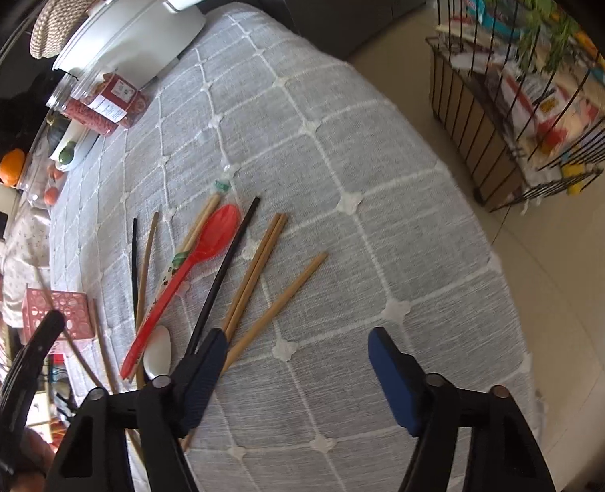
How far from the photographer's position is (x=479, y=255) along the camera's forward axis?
0.389 ft

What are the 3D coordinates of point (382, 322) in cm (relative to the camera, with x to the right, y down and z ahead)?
(4.5, 4.3, 12.9)

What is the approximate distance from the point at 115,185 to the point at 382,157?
0.31 metres

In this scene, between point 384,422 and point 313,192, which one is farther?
point 313,192

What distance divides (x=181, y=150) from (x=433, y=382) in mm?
263

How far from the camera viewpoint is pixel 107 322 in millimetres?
210

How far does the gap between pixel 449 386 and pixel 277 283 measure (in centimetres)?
11.7

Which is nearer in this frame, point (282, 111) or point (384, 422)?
point (384, 422)

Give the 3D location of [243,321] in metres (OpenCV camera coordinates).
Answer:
(-0.040, 0.051, 0.158)

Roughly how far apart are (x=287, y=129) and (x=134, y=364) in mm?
234

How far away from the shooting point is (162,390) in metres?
0.06

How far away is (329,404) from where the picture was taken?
127 mm

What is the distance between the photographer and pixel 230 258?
0.17 metres

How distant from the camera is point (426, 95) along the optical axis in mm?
460

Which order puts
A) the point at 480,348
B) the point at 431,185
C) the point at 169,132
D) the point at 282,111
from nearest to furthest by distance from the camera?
the point at 480,348
the point at 431,185
the point at 282,111
the point at 169,132

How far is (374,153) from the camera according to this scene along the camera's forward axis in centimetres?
15.1

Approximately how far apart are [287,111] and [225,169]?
2.73 inches

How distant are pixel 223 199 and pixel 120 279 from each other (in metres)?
0.15

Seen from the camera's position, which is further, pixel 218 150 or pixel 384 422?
pixel 218 150

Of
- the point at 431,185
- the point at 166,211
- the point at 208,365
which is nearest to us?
the point at 208,365

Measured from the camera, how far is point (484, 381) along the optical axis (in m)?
0.10

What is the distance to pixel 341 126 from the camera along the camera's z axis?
0.532ft

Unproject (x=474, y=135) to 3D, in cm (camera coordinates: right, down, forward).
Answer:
(27.0, -18.2, 29.3)
